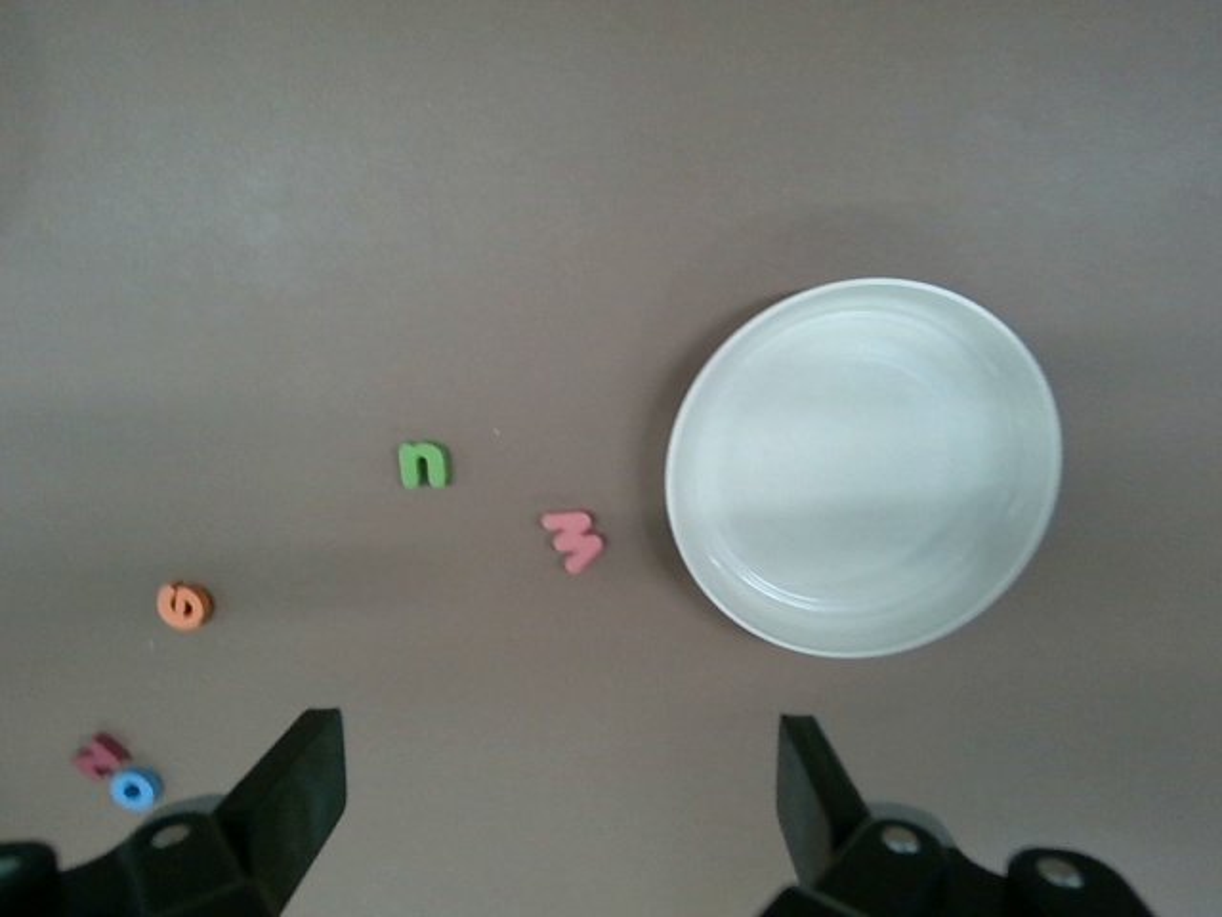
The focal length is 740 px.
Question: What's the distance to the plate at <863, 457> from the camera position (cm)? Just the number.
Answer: 39.0

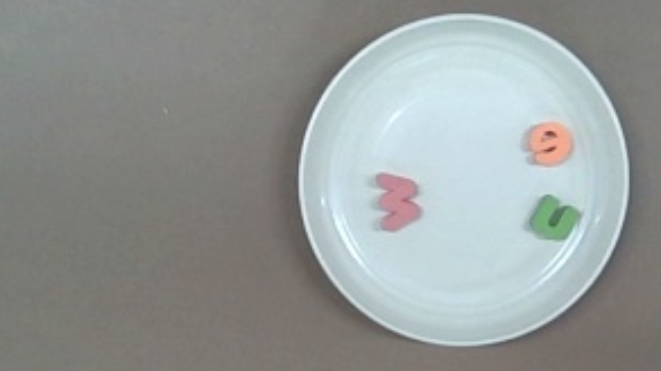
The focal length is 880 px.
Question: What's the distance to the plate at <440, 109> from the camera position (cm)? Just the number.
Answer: 53.6

